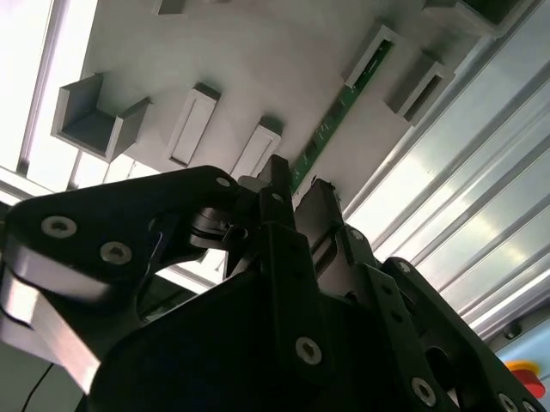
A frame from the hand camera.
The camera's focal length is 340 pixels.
Distance, the ram at <339, 116> to point <463, 112>? Tell me briefly.
The distance from the ram at <339, 116> to point <463, 112> is 8.7 cm.
Compute the norm of the vector from point <279, 130> to point <272, 152>. Tell me briefly.
The straight-line distance between point <279, 130> and point <272, 152> is 1.5 cm.
Report the depth value at the ram at <339, 116>. Tell me briefly.
The z-distance from the camera to the ram at <339, 116> is 21.4 cm.
i need the depth for point <463, 112>
Tell me briefly.
Point <463, 112> appears at a camera distance of 22.7 cm.
Does the camera see point <330, 56> at a greater distance than point <366, 175>? Reply YES or NO.
NO
How far does point <220, 52> sit from point <330, 56>? Tell me briefly.
The real-world distance between point <330, 56> and point <220, 52> is approximately 6.7 cm.
Taking depth into account, what's the distance between point <366, 175> and point <192, 83>? Tell me briefly.
The 3D distance between point <366, 175> and point <192, 83> comes to 13.6 cm.
